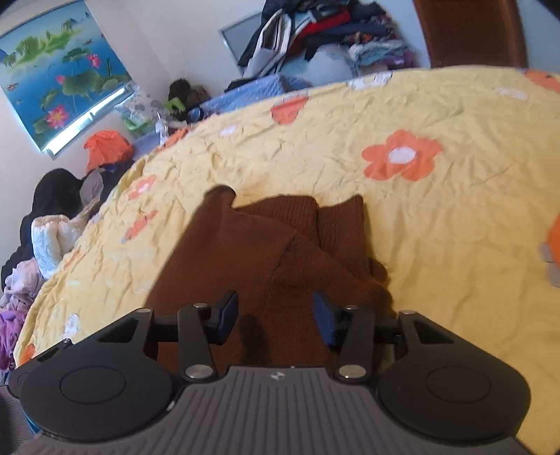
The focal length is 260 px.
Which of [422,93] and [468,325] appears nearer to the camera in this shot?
[468,325]

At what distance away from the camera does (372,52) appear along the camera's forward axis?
55.25 inches

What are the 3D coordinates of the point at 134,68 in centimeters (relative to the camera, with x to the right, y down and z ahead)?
(-151.4, -177.8, 205.3)

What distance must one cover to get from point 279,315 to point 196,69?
3024 millimetres

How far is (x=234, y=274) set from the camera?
0.660 ft

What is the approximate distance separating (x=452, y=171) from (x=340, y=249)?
144 millimetres

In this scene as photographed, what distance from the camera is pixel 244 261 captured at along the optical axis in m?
0.211

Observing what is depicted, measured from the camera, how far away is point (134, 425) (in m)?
0.036

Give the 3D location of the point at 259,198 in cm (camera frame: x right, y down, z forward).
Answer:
(-2.1, -4.5, 31.7)

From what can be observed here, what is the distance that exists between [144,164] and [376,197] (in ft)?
2.297

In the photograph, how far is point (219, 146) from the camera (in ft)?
1.685

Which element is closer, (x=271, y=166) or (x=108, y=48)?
(x=271, y=166)

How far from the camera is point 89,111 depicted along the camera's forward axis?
171.7 cm

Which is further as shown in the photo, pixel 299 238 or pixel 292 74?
pixel 292 74

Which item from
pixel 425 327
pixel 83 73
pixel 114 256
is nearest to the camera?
pixel 425 327

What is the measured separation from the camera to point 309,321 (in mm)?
138

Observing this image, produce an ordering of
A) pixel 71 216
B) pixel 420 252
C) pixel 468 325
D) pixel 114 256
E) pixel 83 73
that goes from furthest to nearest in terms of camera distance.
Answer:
pixel 83 73, pixel 71 216, pixel 114 256, pixel 420 252, pixel 468 325

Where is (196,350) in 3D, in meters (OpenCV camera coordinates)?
(-0.022, 0.032, 0.065)

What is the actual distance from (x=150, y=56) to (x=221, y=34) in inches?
36.22

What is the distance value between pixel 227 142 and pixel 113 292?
35.9 cm

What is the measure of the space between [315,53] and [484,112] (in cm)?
166.8

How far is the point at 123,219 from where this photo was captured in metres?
0.498

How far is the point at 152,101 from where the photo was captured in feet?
6.974
